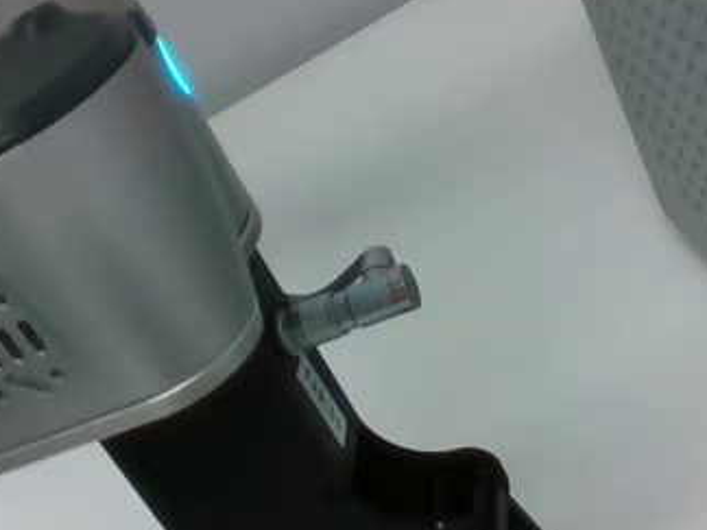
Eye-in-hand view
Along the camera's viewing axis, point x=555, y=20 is 62.0 centimetres out.
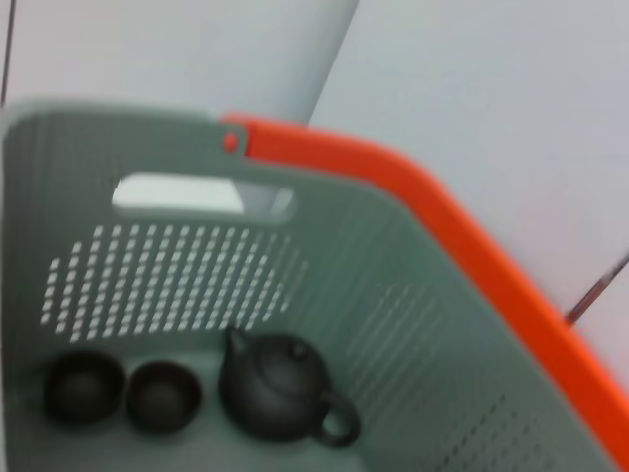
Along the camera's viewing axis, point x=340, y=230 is 40.7 centimetres out.
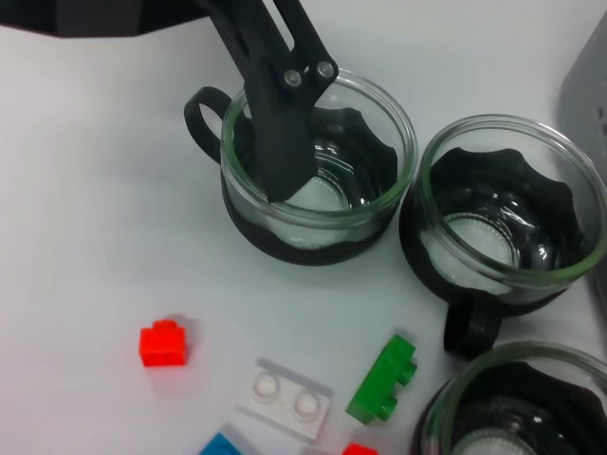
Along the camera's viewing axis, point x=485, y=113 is 30.1 centimetres out.
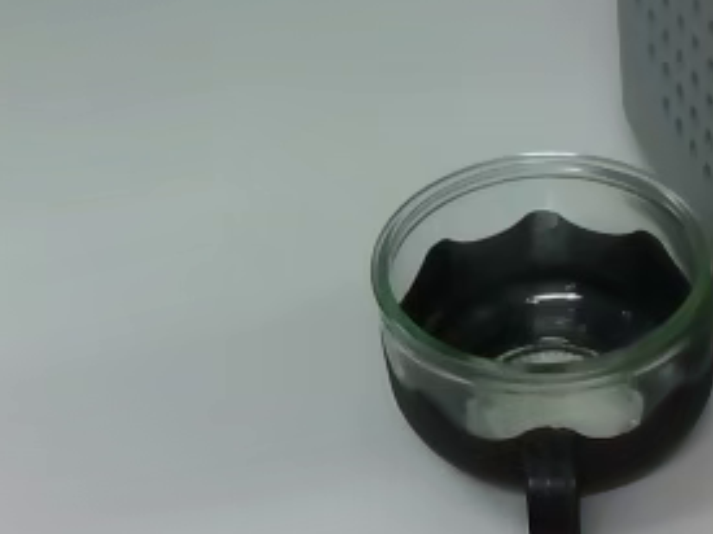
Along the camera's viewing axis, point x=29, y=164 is 48.4 centimetres out.
